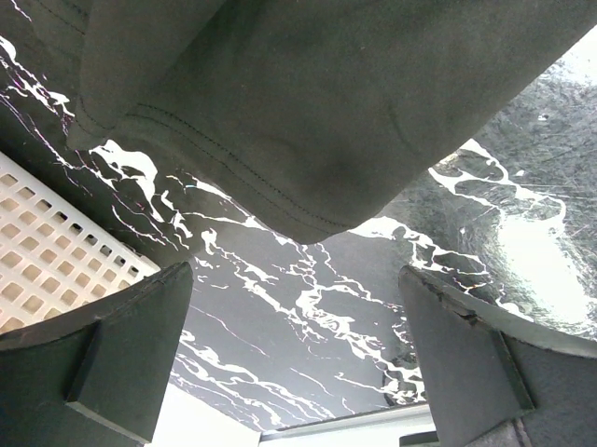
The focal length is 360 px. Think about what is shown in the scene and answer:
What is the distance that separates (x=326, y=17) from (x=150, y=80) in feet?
0.229

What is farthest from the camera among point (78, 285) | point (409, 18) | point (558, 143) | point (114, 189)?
point (114, 189)

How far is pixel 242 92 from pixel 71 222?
0.452ft

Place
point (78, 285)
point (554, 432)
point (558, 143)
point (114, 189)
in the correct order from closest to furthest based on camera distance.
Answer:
point (554, 432)
point (558, 143)
point (78, 285)
point (114, 189)

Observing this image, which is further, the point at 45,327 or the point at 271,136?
the point at 271,136

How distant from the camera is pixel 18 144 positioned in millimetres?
211

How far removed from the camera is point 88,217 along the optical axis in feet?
0.749

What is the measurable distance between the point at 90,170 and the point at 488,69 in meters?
0.210

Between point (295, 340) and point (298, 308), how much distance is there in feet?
0.141

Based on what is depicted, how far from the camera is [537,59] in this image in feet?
0.419

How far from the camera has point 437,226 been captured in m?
0.187

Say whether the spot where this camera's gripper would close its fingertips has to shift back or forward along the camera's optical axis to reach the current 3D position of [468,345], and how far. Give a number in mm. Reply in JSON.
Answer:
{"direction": "back", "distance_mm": 58}

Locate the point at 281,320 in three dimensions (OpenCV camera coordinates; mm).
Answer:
(-14, 70, 273)

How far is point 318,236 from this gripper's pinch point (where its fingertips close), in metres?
0.051

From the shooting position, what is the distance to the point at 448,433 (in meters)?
0.103

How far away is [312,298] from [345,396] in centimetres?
13.9

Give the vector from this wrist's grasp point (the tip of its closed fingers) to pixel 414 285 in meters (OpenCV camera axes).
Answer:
(0.044, 0.002, -0.017)

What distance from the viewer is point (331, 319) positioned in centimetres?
25.9

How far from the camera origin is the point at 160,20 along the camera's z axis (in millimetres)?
119

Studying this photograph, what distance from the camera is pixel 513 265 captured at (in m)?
0.193

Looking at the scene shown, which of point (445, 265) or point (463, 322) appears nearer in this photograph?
point (463, 322)

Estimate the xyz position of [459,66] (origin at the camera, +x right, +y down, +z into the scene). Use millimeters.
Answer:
(58, -58, 131)

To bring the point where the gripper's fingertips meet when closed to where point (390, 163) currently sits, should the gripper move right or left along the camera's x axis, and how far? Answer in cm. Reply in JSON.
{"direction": "right", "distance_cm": 4.2}

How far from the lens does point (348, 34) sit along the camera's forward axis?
0.133m

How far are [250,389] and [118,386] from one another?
0.301 m

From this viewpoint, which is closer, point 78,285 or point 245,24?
point 245,24

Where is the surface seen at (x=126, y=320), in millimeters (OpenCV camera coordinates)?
(-45, 24, 94)
